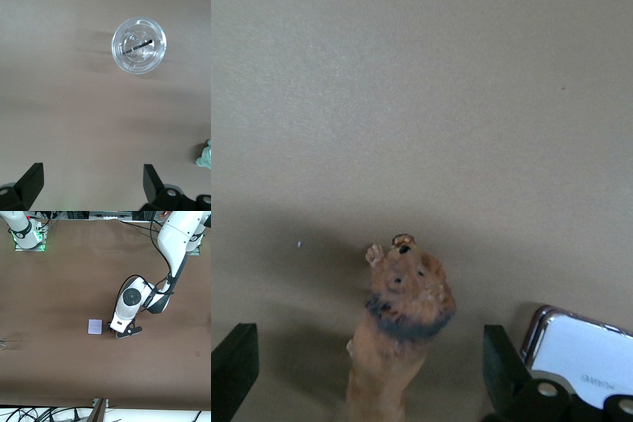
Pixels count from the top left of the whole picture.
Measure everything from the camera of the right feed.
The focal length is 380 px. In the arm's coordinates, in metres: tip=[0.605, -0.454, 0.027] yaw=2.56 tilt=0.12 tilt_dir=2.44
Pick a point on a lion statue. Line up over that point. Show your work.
Lion statue: at (402, 328)
Going straight down, the gripper lands at: (371, 334)
Error right in the image ≈ 0.009 m
Error up in the image ≈ 0.017 m
Image right, in the arm's axes = (cos(yaw), sin(yaw)) = (cos(2.56), sin(2.56)) = (-0.836, 0.549)
Image up, in the arm's axes = (-sin(yaw), cos(yaw)) = (-0.549, -0.836)
Move = error right × image right + error up × image up = 0.009 × (-0.836, 0.549) + 0.017 × (-0.549, -0.836) = (-0.017, -0.009) m
Target = tip + move = (0.605, -0.454) + (-0.017, -0.009) = (0.588, -0.463) m
Distance to move = √((-0.017)² + (-0.009)²) = 0.019 m
Lined up already (within 0.02 m)? 0.019 < 0.02, so yes
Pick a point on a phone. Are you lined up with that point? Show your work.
Phone: at (598, 365)
Going straight down, the gripper lands at: (371, 334)
Error right in the image ≈ 0.124 m
Error up in the image ≈ -0.042 m
Image right, in the arm's axes = (cos(yaw), sin(yaw)) = (cos(2.56), sin(2.56)) = (-0.836, 0.549)
Image up, in the arm's axes = (-sin(yaw), cos(yaw)) = (-0.549, -0.836)
Move = error right × image right + error up × image up = 0.124 × (-0.836, 0.549) + (-0.042) × (-0.549, -0.836) = (-0.081, 0.103) m
Target = tip + move = (0.605, -0.454) + (-0.081, 0.103) = (0.524, -0.351) m
Distance to move = √((-0.081)² + 0.103²) = 0.131 m
Lined up (within 0.02 m)? 0.131 ≥ 0.02, so no
